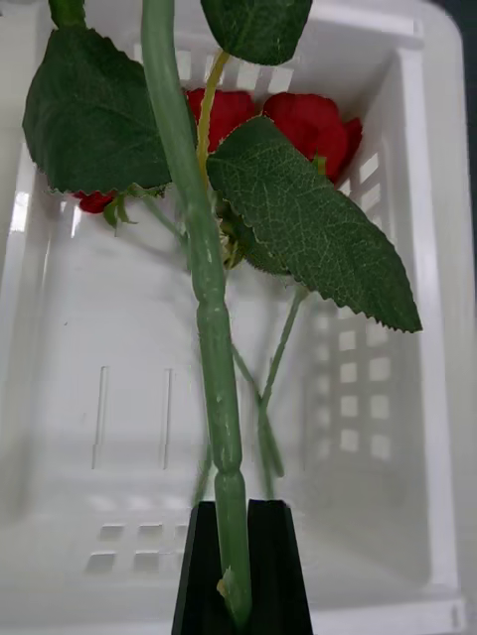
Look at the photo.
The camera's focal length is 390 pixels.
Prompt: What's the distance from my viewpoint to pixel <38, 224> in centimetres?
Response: roughly 27.5 centimeters

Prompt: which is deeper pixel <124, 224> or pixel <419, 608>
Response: pixel <124, 224>

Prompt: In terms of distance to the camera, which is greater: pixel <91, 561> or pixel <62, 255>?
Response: pixel <62, 255>

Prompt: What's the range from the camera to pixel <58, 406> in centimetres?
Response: roughly 27.8 centimeters

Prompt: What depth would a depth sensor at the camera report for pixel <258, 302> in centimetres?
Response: roughly 31.5 centimeters

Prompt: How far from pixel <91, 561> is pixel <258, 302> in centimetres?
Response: roughly 20.5 centimeters

